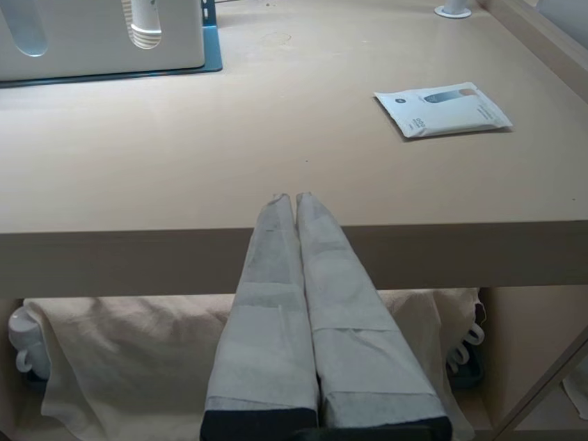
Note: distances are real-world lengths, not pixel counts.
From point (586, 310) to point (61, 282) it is fifty-nine centimetres.
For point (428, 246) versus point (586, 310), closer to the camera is point (428, 246).
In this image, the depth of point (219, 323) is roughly seventy-one centimetres.
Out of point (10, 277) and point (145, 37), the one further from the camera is point (145, 37).
